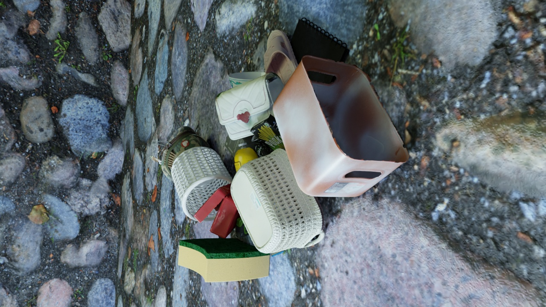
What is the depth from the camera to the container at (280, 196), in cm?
94.9
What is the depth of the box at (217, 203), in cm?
118.9
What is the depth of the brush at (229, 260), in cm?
116.0
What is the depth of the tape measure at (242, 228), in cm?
120.0
